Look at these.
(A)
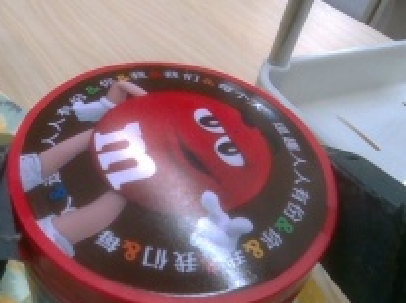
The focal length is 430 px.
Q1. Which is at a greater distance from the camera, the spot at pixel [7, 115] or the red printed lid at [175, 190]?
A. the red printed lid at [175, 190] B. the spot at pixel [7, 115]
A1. B

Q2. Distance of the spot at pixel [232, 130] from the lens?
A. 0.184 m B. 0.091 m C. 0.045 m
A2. B

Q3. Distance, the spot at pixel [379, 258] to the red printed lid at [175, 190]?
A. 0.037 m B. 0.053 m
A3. A

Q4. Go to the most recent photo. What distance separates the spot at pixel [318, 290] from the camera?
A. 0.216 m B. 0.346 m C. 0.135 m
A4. A

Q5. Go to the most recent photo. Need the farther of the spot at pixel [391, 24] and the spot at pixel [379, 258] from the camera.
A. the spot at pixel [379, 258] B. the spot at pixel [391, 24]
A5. B

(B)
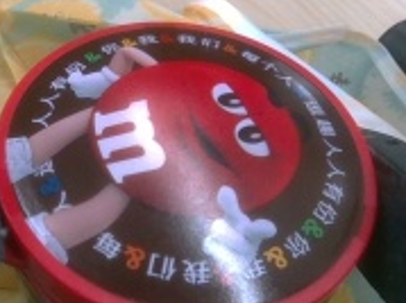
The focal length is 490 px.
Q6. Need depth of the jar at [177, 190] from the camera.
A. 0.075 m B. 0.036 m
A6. A

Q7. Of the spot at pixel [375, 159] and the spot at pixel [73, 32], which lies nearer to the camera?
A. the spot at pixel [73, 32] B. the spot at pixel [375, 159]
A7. B

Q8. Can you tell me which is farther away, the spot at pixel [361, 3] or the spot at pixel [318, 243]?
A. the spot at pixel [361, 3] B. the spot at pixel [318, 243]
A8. A

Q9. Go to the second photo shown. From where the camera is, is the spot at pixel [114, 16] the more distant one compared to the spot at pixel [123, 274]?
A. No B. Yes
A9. B

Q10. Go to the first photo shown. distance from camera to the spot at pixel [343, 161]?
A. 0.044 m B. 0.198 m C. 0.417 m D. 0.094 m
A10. D

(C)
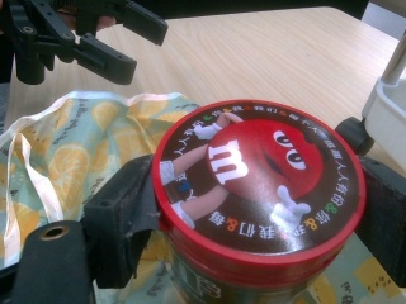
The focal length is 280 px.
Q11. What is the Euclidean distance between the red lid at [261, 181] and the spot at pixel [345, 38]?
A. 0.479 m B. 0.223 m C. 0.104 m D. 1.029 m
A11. A

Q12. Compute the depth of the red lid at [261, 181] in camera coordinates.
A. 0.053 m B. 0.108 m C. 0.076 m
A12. C

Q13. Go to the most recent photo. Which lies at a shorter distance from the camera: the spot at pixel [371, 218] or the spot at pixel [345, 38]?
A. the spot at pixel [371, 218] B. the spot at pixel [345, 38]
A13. A

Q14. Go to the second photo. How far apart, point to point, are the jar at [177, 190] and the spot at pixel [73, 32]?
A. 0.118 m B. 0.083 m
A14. A

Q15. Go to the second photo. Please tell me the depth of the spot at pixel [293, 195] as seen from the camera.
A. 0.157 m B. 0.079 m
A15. B

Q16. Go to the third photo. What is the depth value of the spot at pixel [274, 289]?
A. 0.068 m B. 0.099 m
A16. A

